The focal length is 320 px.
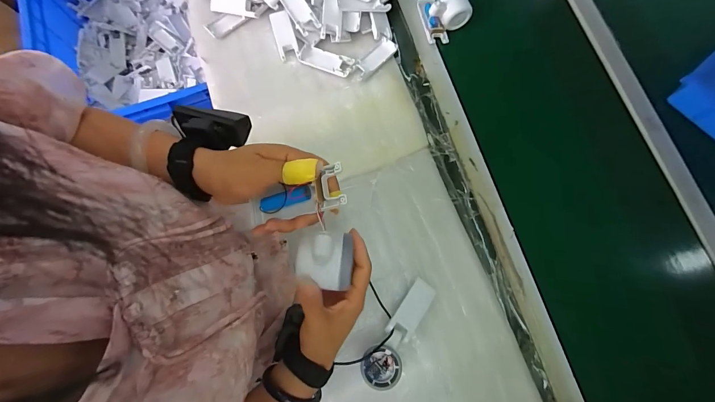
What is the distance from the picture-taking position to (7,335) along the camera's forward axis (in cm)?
16.4

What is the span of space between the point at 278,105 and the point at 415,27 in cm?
31.3

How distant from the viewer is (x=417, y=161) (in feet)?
1.880

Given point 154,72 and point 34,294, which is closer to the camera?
point 34,294

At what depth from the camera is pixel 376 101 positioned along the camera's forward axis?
0.599 m

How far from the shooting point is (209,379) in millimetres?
247

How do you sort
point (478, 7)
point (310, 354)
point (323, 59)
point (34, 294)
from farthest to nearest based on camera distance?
point (478, 7)
point (323, 59)
point (310, 354)
point (34, 294)

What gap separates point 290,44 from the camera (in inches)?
24.55

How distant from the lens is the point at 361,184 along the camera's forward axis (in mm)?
574

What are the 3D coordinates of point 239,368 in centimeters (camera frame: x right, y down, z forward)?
(-9.6, 13.6, 26.3)

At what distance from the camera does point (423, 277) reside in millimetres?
537

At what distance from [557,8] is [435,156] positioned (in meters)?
0.434

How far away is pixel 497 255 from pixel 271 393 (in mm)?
399

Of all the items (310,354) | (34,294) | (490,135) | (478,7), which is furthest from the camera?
(490,135)

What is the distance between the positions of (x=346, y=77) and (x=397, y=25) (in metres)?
0.152

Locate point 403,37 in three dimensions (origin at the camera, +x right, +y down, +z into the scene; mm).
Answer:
(91, -324, 639)

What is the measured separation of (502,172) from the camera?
0.813 metres

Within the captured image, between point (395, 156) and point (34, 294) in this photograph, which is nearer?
point (34, 294)

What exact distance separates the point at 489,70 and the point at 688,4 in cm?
46.6

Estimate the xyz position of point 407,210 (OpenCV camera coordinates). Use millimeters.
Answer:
(87, 17, 564)

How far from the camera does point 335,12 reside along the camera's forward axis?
608 millimetres

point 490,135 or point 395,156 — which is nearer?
point 395,156

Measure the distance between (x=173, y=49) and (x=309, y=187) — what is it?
779mm
